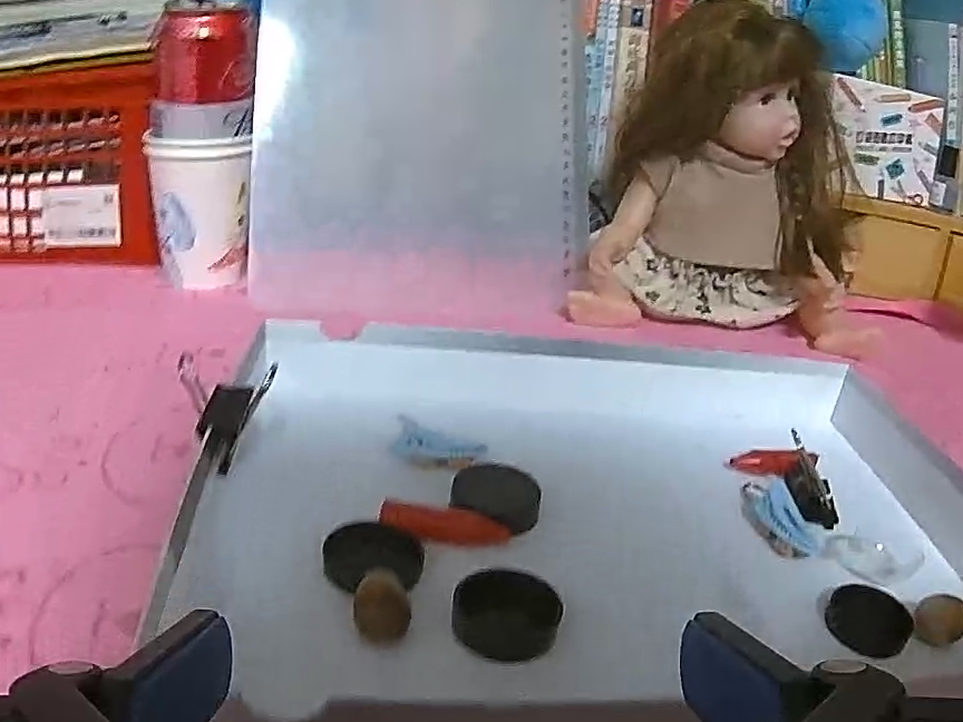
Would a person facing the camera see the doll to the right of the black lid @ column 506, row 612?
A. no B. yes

A

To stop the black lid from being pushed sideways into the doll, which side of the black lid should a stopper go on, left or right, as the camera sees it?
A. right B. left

A

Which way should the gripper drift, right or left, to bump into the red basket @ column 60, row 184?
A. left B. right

A

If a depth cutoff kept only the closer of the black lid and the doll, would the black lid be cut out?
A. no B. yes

A

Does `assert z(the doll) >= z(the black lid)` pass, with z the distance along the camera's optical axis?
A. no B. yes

B

